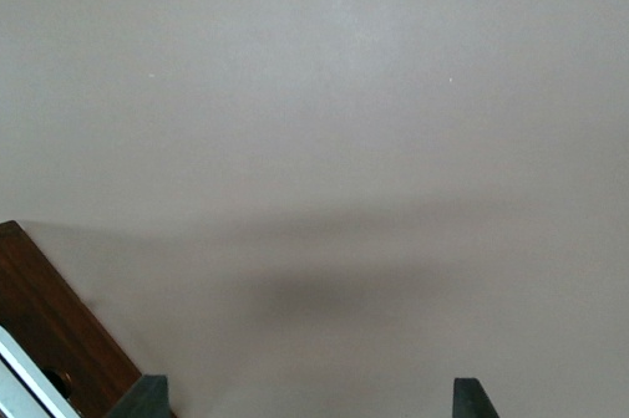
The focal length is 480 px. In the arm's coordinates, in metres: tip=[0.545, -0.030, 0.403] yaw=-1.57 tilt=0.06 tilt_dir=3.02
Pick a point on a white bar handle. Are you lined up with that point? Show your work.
White bar handle: at (16, 378)
Spot straight below the gripper: (333, 172)
Error right in the image ≈ -0.288 m
Error up in the image ≈ -0.163 m
Image right, in the arm's axes = (cos(yaw), sin(yaw)) = (cos(-1.57), sin(-1.57)) = (0.001, -1.000)
Image up, in the arm's axes = (-sin(yaw), cos(yaw)) = (1.000, 0.001)
Move = error right × image right + error up × image up = -0.288 × (0.001, -1.000) + (-0.163) × (1.000, 0.001) = (-0.163, 0.288) m
Target = tip + move = (0.545, -0.030) + (-0.163, 0.288) = (0.382, 0.258) m
Length of the move = √((-0.163)² + 0.288²) = 0.331 m
Lined up (within 0.02 m)? 0.331 ≥ 0.02, so no
